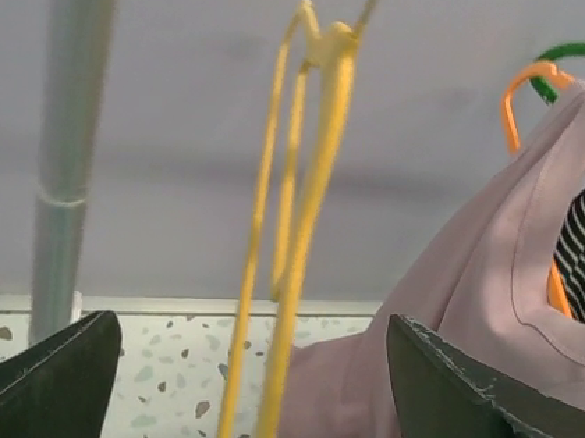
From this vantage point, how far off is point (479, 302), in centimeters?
Depth: 35.5 centimeters.
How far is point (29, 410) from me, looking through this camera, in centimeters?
Close to 9.1 centimeters.
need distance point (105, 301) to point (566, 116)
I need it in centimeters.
The distance is about 50.7 centimeters.
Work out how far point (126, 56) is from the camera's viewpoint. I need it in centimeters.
Around 42.9 centimeters.
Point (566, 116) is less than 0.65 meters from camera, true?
yes
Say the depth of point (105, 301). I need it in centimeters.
Estimated at 62.8 centimeters.
